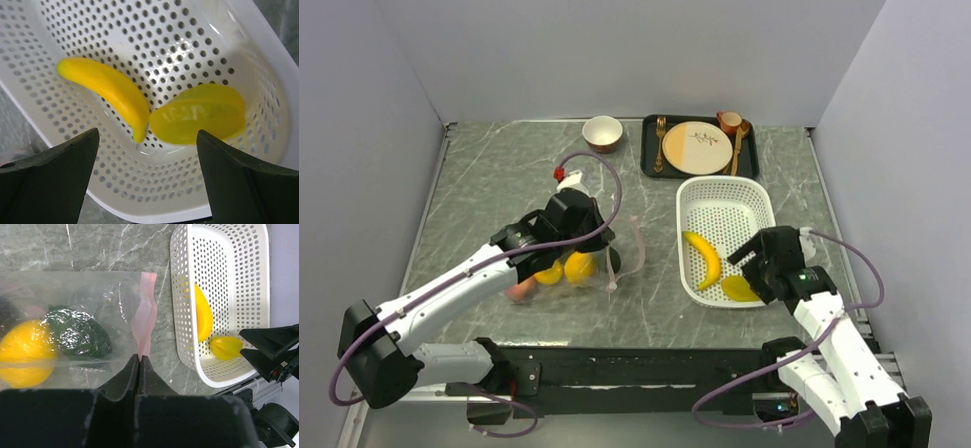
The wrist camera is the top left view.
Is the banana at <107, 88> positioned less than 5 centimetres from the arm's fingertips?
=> No.
